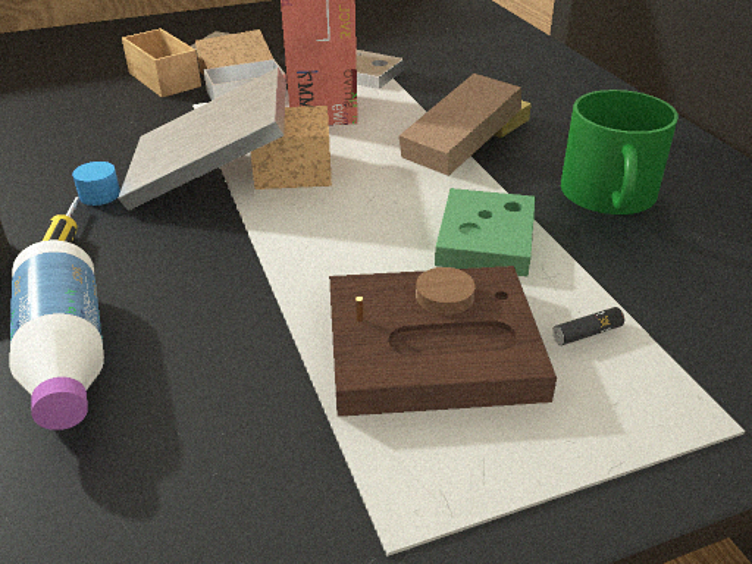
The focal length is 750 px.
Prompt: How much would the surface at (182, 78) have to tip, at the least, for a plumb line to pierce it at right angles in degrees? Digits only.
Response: 90

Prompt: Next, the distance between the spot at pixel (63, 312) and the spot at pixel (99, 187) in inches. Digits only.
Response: 8.7

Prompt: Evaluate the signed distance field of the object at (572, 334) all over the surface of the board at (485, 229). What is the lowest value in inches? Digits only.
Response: 2.6

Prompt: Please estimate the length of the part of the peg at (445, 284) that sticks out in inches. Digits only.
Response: 0.4

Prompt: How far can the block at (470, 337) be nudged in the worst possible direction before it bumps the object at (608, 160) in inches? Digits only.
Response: 4.8

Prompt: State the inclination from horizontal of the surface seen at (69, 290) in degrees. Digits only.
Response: 32

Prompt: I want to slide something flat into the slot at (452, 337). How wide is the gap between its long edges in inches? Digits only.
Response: 1.2

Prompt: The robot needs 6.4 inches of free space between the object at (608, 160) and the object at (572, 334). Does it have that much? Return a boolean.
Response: false

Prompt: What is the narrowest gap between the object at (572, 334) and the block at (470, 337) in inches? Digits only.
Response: 0.6

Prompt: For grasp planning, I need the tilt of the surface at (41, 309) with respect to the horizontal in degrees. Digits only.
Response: 5

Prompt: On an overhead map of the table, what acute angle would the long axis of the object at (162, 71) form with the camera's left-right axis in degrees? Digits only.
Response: 52

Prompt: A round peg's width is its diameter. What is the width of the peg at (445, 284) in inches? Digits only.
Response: 1.6

